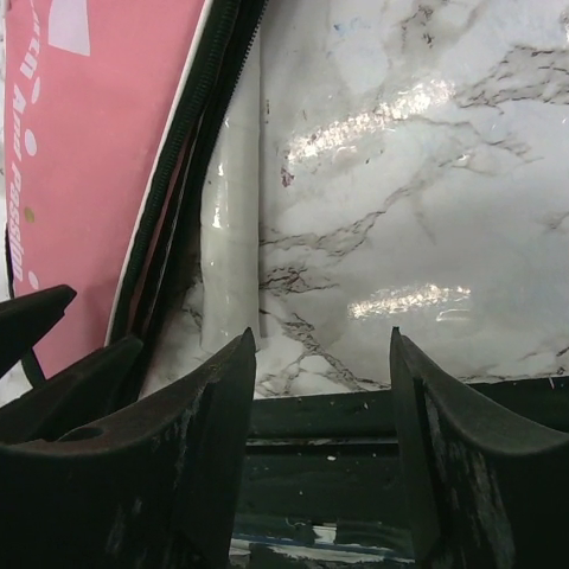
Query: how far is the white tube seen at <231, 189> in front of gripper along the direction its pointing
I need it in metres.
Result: About 0.081 m, forward only.
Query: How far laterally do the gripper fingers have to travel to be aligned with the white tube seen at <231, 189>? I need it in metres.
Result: 0.041 m to the left, roughly.
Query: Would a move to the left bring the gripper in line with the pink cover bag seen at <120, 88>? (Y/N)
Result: Y
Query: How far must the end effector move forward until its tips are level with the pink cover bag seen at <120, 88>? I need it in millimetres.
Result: 97 mm in the pointing direction.
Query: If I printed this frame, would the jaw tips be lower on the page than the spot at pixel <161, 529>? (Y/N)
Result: N.
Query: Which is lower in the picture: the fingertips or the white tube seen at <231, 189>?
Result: The fingertips are lower in the picture.
